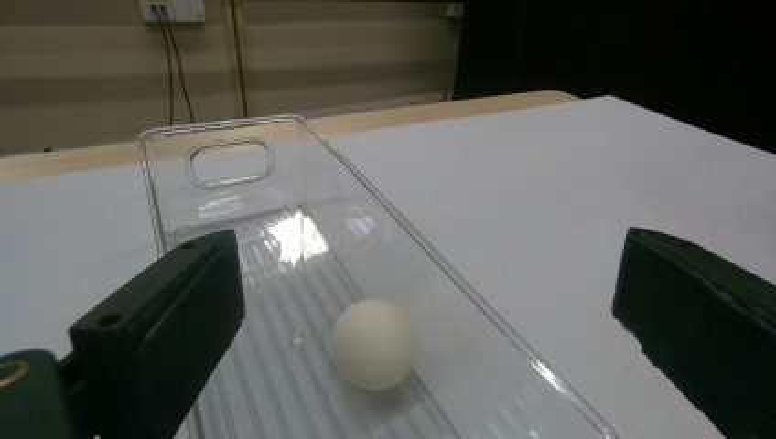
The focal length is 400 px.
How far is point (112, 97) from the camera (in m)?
1.222
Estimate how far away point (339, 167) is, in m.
0.226
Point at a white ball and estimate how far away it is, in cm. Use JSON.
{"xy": [372, 333], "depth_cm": 17.3}
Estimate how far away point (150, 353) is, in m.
0.060
